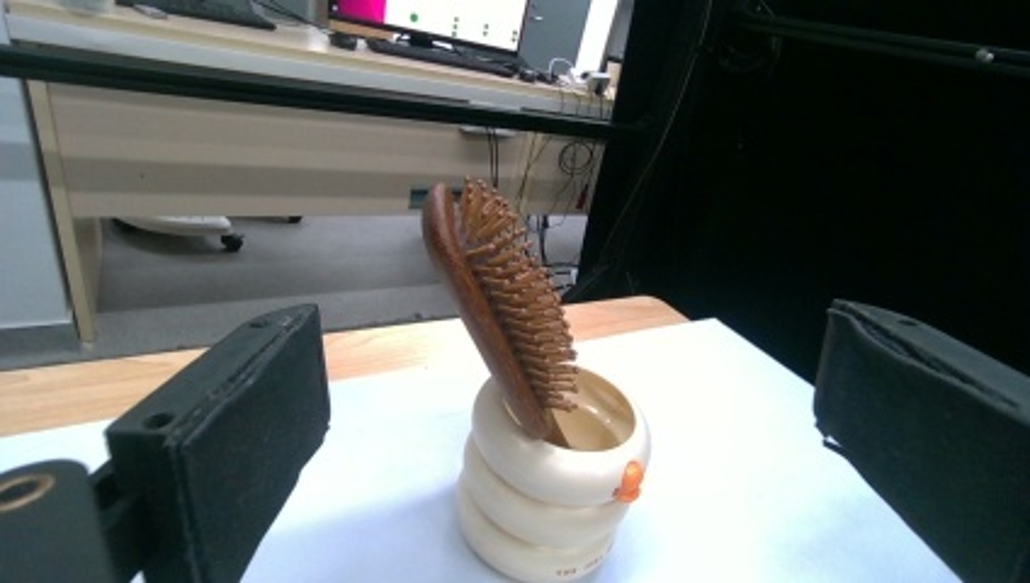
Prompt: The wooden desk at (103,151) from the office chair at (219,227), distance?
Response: 62.8 cm

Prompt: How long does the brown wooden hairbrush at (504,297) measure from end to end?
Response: 10.5 cm

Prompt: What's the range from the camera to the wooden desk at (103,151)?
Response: 112.5 cm

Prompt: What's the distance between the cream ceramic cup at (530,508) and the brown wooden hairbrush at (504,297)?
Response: 12.5 cm

